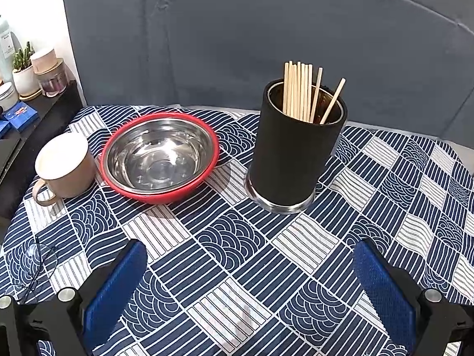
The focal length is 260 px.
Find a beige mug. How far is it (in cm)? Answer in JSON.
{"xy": [65, 167], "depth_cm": 30.8}
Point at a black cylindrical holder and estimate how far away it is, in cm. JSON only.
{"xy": [292, 150], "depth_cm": 30.0}
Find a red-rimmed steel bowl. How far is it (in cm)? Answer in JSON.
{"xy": [158, 158], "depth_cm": 40.2}
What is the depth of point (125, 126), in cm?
38.8
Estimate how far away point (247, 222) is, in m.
0.361
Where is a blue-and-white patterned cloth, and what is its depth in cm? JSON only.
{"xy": [250, 308], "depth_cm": 27.9}
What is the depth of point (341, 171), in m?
0.450
